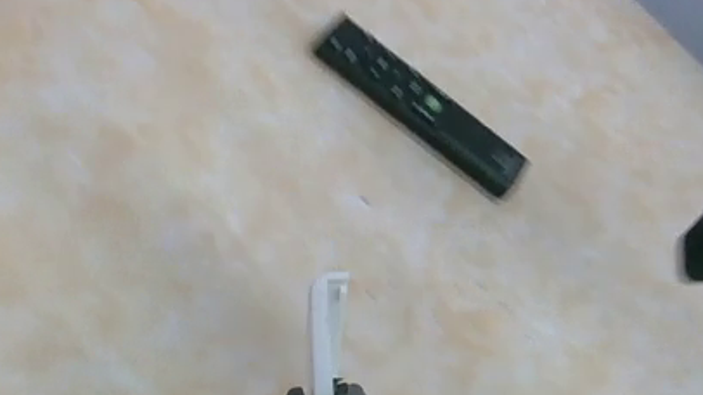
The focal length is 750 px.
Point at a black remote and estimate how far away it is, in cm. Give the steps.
Pixel: (361, 59)
Edges: (327, 32), (515, 182)
Span in pixels = √((515 - 327)² + (182 - 32)²) = 241 px
Actual span ≈ 14.9 cm
Distance from the camera = focal length · actual span / span in pixels = 750 · 14.9 / 241 = 46.4 cm
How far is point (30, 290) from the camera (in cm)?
33.8
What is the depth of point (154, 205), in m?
0.380
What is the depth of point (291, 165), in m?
0.424
